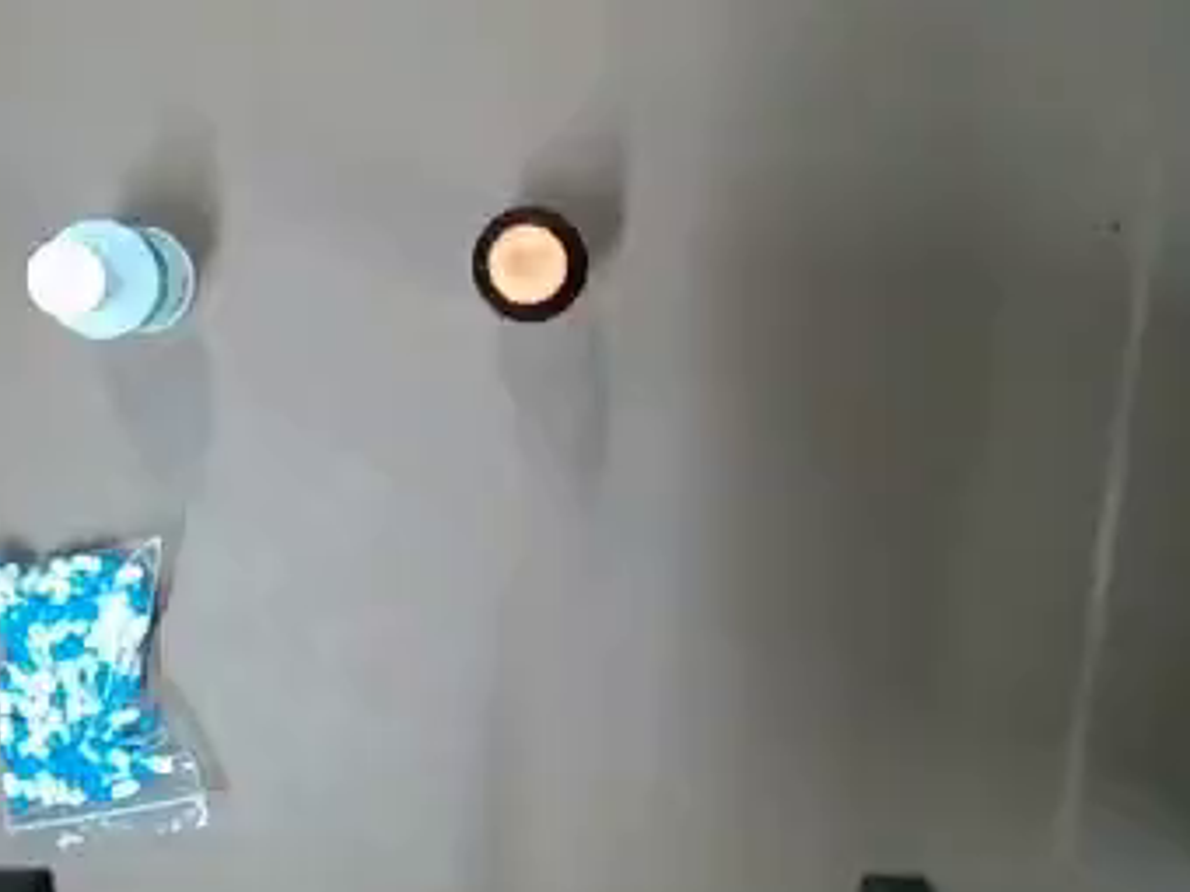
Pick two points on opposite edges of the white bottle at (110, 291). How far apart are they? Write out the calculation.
Physical span ≈ 4.5 cm
Opposite edges: (110, 222), (110, 337)
Span in the image = 337 - 222 = 115 px
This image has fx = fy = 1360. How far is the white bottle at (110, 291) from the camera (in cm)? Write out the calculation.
Depth = focal length * physical span / span in the image = 1360 * 4.5 / 115 = 53.2 cm
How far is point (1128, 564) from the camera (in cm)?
60.5
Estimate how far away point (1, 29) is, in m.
0.587
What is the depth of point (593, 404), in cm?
60.1
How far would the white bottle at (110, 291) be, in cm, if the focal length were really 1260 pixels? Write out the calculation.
Depth = focal length * physical span / span in the image = 1260 * 4.5 / 115 = 49.3 cm
